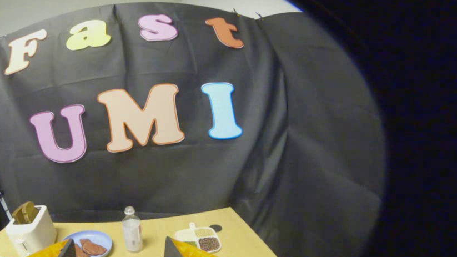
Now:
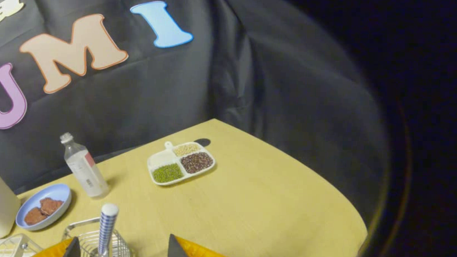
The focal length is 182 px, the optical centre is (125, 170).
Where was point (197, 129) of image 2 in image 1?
[214, 214]
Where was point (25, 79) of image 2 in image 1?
[92, 128]
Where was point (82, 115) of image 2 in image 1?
[130, 176]
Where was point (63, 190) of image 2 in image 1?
[105, 238]
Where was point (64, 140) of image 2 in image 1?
[128, 212]
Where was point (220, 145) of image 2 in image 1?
[227, 233]
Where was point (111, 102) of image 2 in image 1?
[157, 173]
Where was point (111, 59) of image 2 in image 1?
[170, 138]
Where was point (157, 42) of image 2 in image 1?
[211, 131]
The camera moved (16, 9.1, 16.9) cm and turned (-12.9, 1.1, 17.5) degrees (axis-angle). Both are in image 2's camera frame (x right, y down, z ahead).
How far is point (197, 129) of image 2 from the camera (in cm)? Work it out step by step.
In image 1: (214, 214)
Lens distortion: too large to triangulate
Depth ≈ 60.8 cm
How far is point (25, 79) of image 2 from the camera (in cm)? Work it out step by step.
In image 1: (92, 128)
Lens distortion: too large to triangulate
Depth ≈ 57.8 cm
